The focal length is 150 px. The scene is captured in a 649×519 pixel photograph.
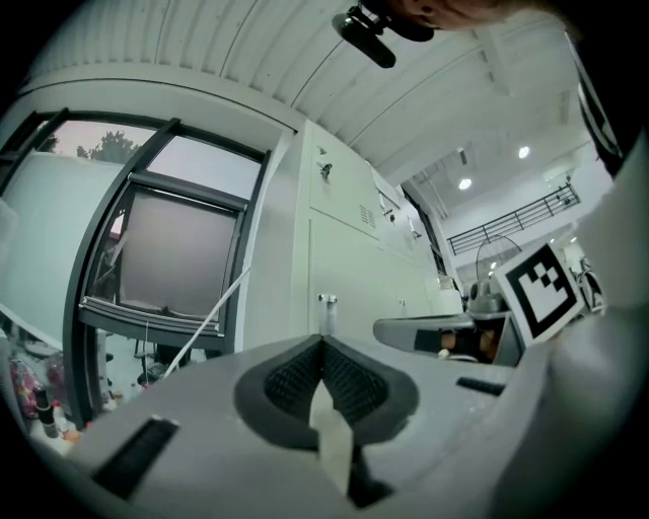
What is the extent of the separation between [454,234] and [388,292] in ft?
21.260

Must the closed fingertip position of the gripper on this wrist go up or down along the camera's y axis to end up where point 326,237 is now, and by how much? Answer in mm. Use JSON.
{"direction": "up", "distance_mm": 97}

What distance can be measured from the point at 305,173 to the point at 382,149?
1720 mm

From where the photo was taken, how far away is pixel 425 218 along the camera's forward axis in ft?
15.424

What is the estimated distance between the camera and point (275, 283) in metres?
0.286

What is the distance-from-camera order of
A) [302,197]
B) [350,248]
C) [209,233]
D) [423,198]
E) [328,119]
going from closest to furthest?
[302,197], [350,248], [209,233], [328,119], [423,198]

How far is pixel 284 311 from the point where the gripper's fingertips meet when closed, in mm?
140

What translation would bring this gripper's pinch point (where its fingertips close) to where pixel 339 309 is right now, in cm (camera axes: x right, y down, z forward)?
(2.0, 3.7, 15.7)

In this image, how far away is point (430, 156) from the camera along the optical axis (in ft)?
4.018

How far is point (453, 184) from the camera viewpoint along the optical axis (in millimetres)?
3993

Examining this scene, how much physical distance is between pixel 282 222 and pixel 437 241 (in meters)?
6.030

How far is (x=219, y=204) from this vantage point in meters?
0.838

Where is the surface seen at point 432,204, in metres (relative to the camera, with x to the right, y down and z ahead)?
(3.989, -2.033, 4.761)

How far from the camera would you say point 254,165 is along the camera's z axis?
118.7 centimetres

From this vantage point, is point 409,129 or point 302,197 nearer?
point 302,197

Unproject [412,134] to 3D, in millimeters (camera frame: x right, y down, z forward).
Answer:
(955, -1358, 1244)

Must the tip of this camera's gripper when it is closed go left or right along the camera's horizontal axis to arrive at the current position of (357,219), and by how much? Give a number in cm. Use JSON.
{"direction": "right", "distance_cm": 8.3}

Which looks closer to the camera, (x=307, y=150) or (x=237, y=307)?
(x=307, y=150)

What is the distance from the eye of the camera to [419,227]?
0.830 metres

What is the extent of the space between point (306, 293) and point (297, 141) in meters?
0.504

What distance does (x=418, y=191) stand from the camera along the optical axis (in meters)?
4.095

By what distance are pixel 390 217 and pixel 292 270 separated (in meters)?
0.422

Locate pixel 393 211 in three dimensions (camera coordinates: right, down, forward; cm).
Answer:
(30.7, -21.2, 62.1)

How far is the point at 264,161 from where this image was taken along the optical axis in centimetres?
115.5

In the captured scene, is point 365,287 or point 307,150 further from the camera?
point 307,150

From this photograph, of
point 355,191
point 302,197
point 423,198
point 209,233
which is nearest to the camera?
point 302,197

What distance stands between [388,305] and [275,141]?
149.9cm
